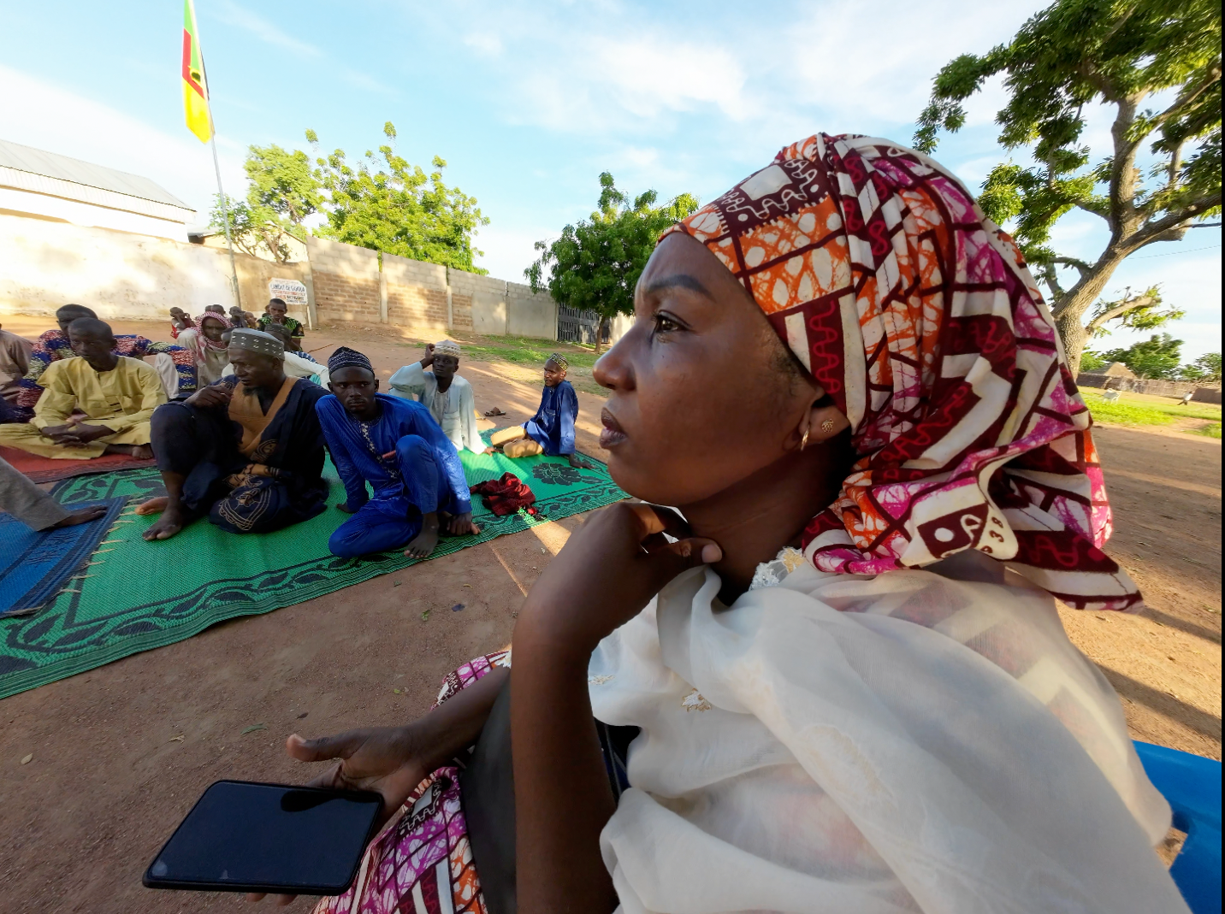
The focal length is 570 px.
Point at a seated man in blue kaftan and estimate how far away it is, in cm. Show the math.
Position in the image: (388, 466)
Edge pixels: (337, 351), (428, 554)
Span in the image = √((428 − 337)² + (554 − 351)²) = 222 px
Physical span ≈ 86.1 cm
Depth = focal length × physical span / span in the image = 570 × 86.1 / 222 = 221.1 cm
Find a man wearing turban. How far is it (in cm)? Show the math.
Position in the image: (240, 447)
Edge pixels: (169, 537), (282, 344)
Span in the image = √((282 − 169)² + (537 − 344)²) = 224 px
Physical span ≈ 88.9 cm
Depth = focal length × physical span / span in the image = 570 × 88.9 / 224 = 226.2 cm
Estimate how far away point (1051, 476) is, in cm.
62.5
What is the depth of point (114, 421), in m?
2.73
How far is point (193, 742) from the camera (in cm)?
130.5
